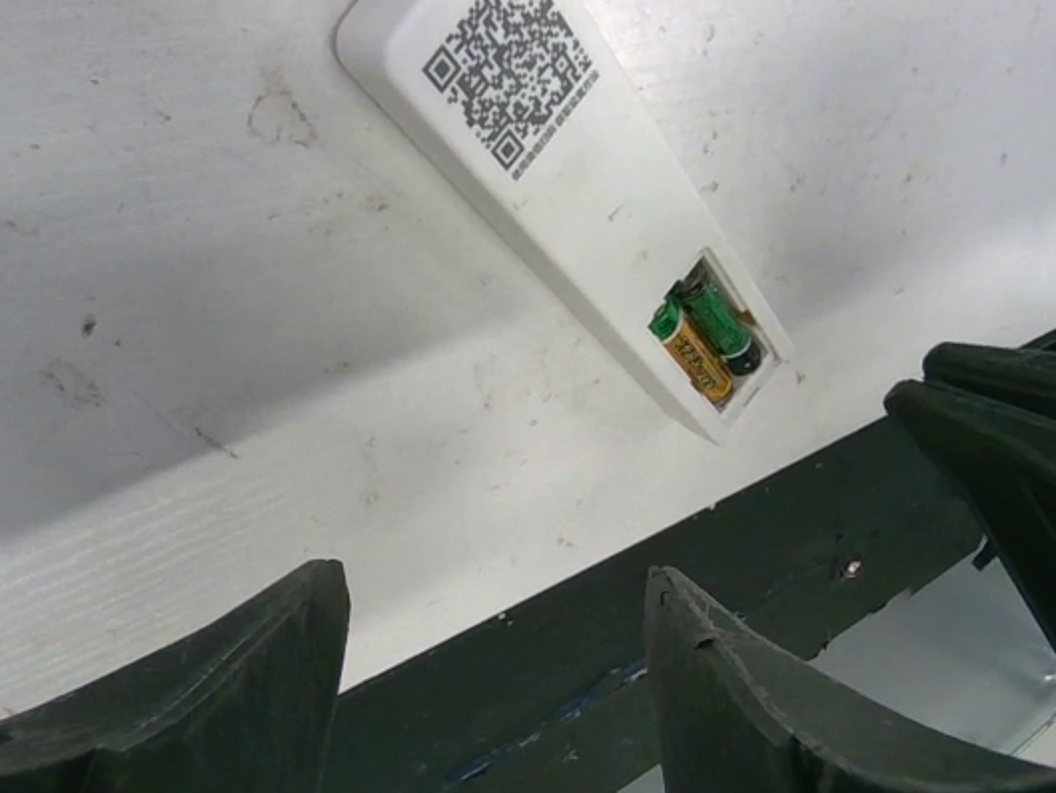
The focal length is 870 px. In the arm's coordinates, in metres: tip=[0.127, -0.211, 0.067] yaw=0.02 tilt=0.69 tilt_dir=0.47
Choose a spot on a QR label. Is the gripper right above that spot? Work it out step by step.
QR label: pixel (508, 68)
Where the gripper would land: (337, 429)
Offset right in the image ≈ 0.031 m
Offset up in the image ≈ 0.073 m
Image right, in the arm's axes = (cos(yaw), sin(yaw)) = (cos(0.02), sin(0.02)) = (1.000, 0.020)
Image up, in the arm's axes = (-sin(yaw), cos(yaw)) = (-0.020, 1.000)
Move = offset right × image right + offset up × image up = 0.031 × (1.000, 0.020) + 0.073 × (-0.020, 1.000) = (0.030, 0.074) m
Goal = tip + move = (0.127, -0.211) + (0.030, 0.074) = (0.157, -0.137) m
Length of the move = √(0.030² + 0.074²) = 0.080 m
Lined up (within 0.02 m)? 0.080 ≥ 0.02, so no
